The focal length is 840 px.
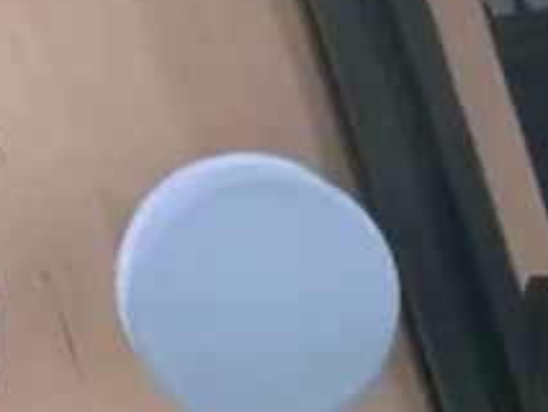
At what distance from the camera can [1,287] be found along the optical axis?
0.172 m

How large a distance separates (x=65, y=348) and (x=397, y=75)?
0.290 ft

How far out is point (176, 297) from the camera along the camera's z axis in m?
0.107

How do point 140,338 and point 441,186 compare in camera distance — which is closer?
point 140,338

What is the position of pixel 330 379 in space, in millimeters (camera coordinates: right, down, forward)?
(7, 22, 109)

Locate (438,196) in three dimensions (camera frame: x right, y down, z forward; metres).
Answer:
(0.032, -0.002, 0.169)

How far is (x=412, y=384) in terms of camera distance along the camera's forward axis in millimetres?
184

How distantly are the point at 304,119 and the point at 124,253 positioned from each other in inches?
3.04

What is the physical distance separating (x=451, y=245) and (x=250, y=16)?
0.204 ft

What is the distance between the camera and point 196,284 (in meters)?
0.107

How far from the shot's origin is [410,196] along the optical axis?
0.552 feet

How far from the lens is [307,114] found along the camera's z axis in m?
0.179

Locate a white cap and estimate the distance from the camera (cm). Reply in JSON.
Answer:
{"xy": [258, 294], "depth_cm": 10.7}

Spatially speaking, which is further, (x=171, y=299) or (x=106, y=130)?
(x=106, y=130)

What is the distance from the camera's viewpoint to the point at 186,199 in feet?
0.352

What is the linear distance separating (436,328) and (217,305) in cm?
7.5

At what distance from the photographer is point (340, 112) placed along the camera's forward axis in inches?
7.08
